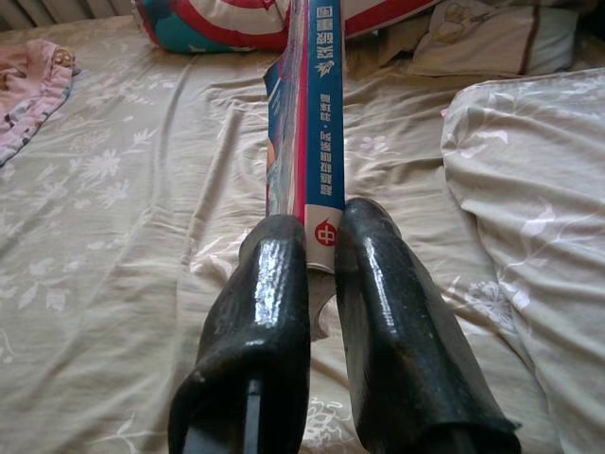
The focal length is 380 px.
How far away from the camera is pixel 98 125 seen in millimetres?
877

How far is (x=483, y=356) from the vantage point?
1.247 feet

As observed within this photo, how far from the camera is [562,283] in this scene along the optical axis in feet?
1.081

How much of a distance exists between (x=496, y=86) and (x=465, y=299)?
313mm

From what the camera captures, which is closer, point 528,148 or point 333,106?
point 333,106

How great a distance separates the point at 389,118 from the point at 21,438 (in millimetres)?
709

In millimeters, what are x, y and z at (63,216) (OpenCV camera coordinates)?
(-408, -10, 660)

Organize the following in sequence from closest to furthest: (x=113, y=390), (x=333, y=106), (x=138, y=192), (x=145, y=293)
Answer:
(x=333, y=106), (x=113, y=390), (x=145, y=293), (x=138, y=192)

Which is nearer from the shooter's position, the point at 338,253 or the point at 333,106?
the point at 338,253

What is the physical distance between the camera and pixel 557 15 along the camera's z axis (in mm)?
765

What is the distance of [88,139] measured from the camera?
84.1 centimetres

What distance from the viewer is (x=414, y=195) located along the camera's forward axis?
0.575 meters

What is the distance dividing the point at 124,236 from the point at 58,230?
5.27 inches

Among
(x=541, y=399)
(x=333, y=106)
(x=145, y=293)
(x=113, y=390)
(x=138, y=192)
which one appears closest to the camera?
(x=333, y=106)

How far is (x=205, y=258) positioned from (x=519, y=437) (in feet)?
1.330

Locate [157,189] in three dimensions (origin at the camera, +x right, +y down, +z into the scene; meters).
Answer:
(-0.249, -0.057, 0.671)

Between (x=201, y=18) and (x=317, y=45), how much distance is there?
3.278 feet

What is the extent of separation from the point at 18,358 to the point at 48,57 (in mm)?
924

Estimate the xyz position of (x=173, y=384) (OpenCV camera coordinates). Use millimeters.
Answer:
(-134, 175, 407)

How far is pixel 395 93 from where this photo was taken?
2.562 feet

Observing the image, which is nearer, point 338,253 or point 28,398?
point 338,253

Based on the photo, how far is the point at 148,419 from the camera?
38.6 cm

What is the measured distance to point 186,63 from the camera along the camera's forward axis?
1.038 m
